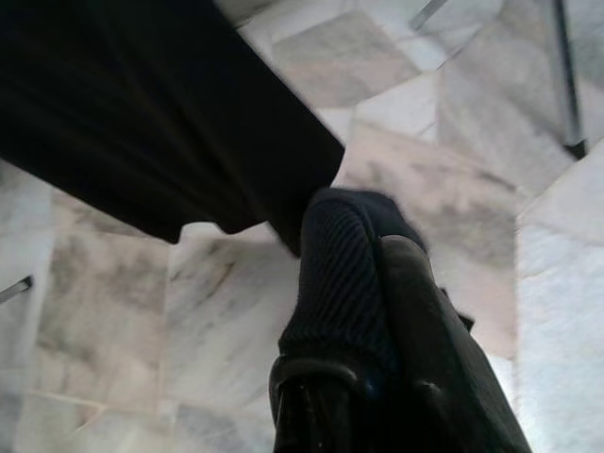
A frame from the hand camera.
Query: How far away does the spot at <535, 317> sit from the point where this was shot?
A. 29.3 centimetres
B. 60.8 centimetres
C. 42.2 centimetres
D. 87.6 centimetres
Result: B
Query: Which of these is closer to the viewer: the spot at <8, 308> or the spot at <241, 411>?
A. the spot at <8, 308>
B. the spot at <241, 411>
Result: B
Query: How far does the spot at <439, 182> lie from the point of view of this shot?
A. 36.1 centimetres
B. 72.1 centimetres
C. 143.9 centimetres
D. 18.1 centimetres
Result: B
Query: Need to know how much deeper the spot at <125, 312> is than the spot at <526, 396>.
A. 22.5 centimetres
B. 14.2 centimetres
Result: A
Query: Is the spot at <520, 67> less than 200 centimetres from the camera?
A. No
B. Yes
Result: B
